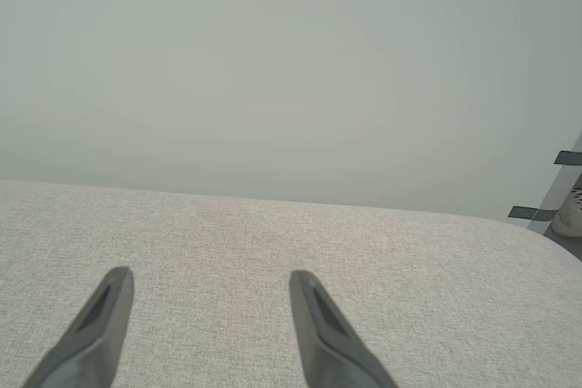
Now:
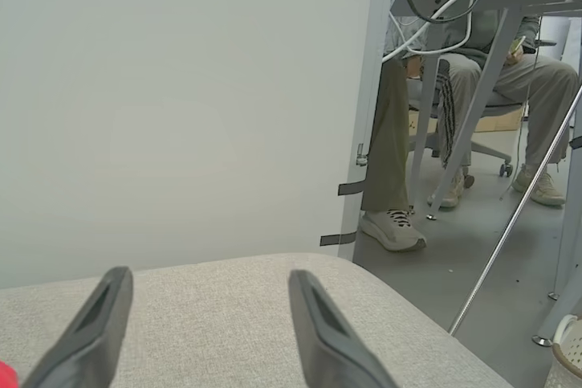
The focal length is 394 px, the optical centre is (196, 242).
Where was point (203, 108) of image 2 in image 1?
[426, 32]
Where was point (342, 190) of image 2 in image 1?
[561, 159]
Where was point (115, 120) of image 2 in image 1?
[319, 33]
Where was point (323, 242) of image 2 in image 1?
[513, 213]
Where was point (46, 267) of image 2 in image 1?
[205, 179]
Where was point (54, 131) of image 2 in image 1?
[251, 37]
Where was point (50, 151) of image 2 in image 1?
[241, 59]
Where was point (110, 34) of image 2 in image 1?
out of view
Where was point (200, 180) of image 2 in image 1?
[393, 116]
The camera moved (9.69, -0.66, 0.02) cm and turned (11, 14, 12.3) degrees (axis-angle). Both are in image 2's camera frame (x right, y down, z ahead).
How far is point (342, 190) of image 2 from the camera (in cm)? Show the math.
Match in image 1: (561, 159)
Lens distortion: too large to triangulate
Estimated depth ≈ 67.0 cm
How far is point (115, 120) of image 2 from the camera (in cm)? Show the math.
Match in image 1: (319, 33)
Lens distortion: small
With the camera's turn undone = (319, 33) rotated by (-11, -14, -12.3) degrees = (180, 117)
Parallax in x = 180 − 115 = 65 px
Pixels from centre = 180 − 196 = -16 px
Depth = (focal length × move right − pixels from centre × move ahead) / parallax = (394 × 9.69 − (-16) × 0.02) / 65 = (3817.86 − (-0.32)) / 65 = 3818.18 / 65 = 58.7 cm
